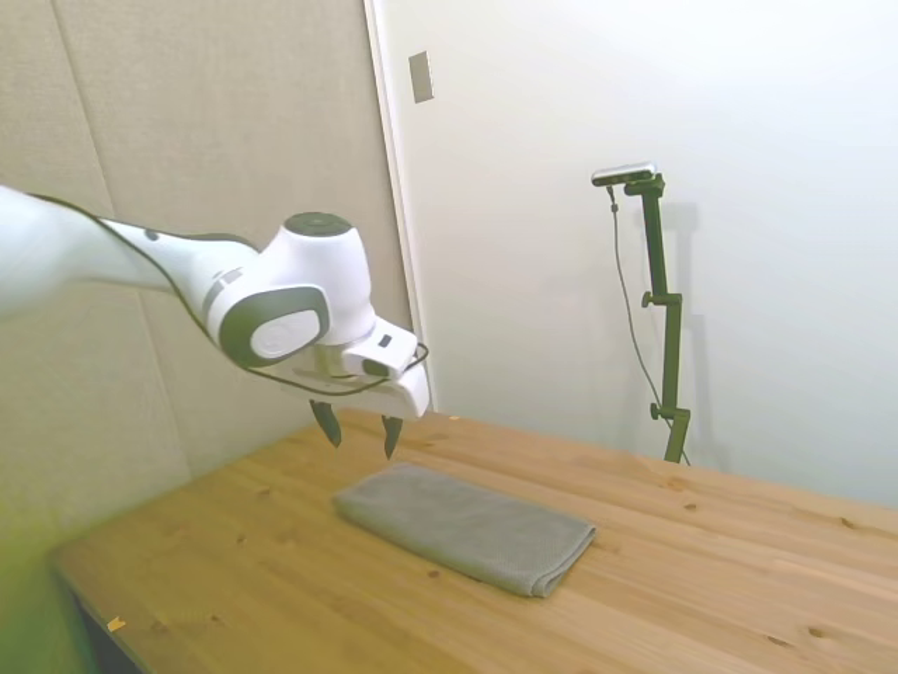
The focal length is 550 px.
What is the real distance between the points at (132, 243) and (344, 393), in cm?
28.2
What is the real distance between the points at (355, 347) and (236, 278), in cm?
14.7
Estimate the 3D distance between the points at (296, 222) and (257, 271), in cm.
6.3
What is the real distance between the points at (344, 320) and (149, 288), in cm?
19.6
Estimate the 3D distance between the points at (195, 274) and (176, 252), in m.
0.03
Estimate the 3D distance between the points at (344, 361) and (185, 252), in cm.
19.8
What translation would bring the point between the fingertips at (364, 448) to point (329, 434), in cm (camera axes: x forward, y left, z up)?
-1.2, 4.6, 2.2
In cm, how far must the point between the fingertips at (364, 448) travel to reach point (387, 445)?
5.7
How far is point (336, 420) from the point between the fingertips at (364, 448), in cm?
5.7
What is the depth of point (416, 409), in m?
0.65
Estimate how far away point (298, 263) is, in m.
0.53
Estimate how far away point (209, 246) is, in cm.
58.0
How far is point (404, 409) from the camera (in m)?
0.66
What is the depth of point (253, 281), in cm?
51.7
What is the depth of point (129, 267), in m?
0.53
